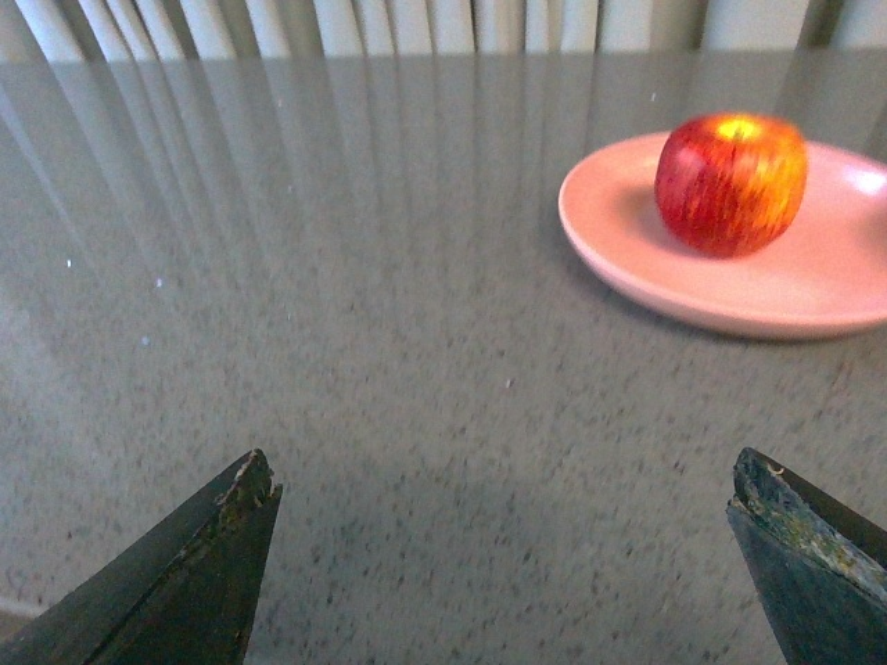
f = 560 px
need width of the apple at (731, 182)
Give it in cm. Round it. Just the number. 7
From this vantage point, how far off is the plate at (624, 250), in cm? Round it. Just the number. 31
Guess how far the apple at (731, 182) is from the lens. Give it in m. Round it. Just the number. 0.26
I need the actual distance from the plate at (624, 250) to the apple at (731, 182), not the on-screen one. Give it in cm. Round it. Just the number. 7
